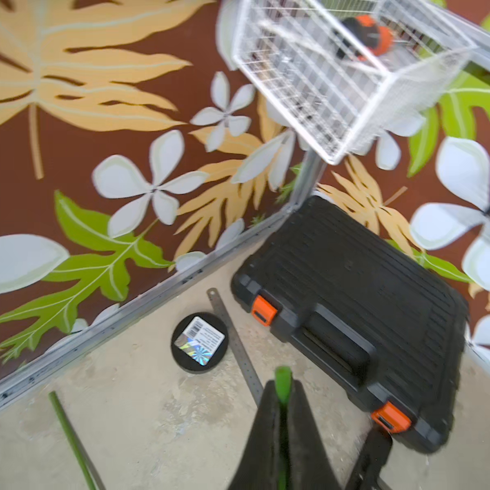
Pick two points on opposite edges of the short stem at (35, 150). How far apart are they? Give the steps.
Physical size: about 6.0 cm
Endpoints: (31, 103), (38, 179)
Size in pixels = sqrt((38 - 31)^2 + (179 - 103)^2) = 76 px
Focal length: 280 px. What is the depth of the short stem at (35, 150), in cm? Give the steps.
Distance from the camera = focal length * physical size / size in pixels = 280 * 6.0 / 76 = 22.1 cm
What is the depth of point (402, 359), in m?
0.402
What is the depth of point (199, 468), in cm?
33.3
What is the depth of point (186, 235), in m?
0.460
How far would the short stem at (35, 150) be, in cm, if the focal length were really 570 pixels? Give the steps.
Distance from the camera = focal length * physical size / size in pixels = 570 * 6.0 / 76 = 45.0 cm
